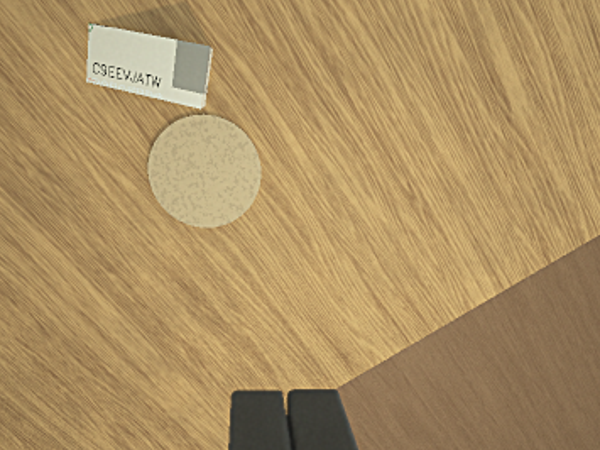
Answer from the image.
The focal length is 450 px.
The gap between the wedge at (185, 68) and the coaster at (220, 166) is 0.7 cm.
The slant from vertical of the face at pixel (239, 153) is 90°.
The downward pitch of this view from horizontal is 71°.
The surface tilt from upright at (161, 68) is 66°.
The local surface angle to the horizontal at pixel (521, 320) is 0°.
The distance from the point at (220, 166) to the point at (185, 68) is 8.6 cm.
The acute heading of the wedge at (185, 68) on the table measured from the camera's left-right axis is 13°.
